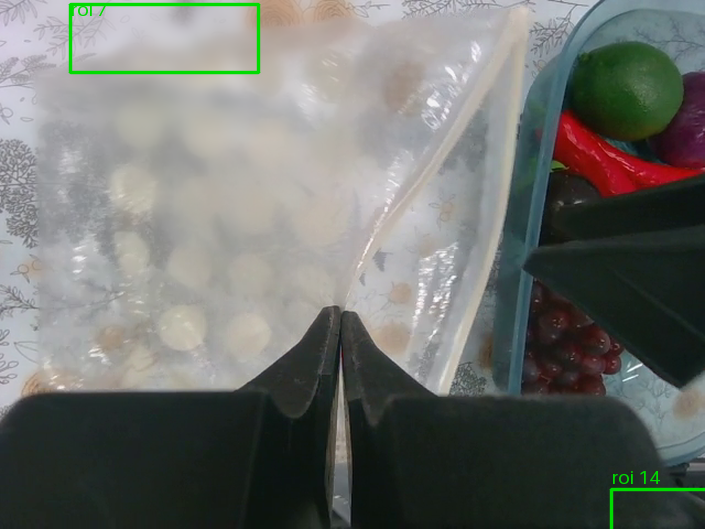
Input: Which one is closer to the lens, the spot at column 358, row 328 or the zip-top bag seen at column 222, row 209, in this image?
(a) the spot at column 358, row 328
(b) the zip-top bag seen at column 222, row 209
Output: (a)
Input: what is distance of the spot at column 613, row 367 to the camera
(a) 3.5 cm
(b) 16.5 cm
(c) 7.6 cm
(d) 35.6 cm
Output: (d)
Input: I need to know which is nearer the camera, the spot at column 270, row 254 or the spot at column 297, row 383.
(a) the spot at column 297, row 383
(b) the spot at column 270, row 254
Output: (a)
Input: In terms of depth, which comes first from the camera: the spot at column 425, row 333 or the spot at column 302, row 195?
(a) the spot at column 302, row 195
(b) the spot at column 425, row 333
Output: (a)
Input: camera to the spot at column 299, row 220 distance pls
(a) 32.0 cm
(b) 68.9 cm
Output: (a)
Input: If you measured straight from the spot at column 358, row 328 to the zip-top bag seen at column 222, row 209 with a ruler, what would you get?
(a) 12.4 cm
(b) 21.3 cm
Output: (b)
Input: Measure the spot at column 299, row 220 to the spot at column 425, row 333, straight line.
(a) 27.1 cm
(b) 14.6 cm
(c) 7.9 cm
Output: (b)
